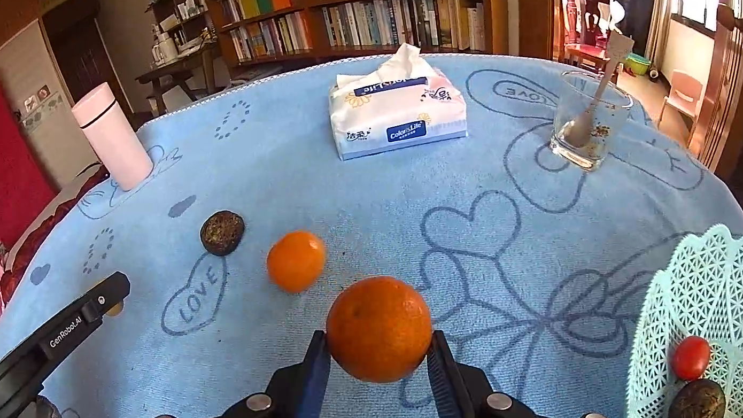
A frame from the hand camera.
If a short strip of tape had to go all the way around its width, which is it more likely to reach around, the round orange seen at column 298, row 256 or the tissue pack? The round orange
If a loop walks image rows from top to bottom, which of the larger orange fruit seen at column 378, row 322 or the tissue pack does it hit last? The larger orange fruit
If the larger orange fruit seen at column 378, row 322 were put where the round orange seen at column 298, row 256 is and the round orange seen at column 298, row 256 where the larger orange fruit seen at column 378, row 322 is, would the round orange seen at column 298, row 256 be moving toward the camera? Yes
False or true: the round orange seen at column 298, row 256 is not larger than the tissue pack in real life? True
